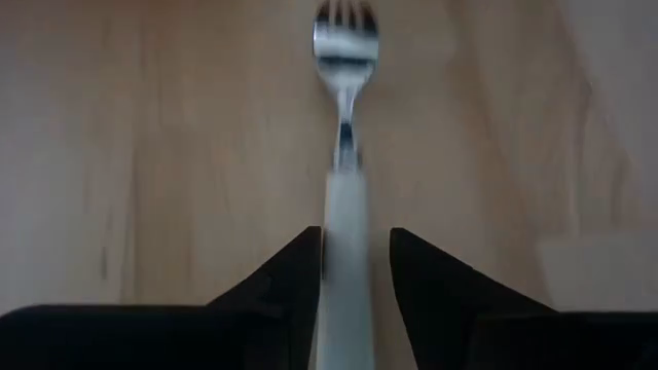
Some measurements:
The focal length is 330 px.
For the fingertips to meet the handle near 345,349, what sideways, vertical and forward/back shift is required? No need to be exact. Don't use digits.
One centimetre left, then three centimetres down, then two centimetres back
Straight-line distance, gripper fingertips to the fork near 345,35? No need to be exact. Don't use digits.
Seven centimetres
